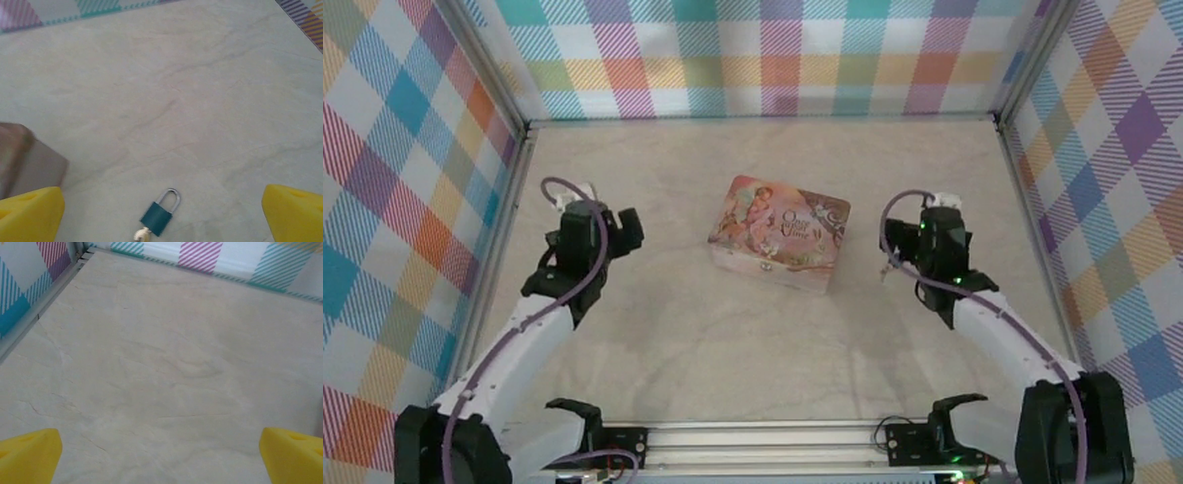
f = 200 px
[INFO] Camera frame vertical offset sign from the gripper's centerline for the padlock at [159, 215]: down
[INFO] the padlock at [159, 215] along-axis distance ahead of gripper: 2.8 inches
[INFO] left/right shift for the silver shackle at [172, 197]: right by 0.5 inches
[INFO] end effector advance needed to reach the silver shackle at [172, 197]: 3.6 inches
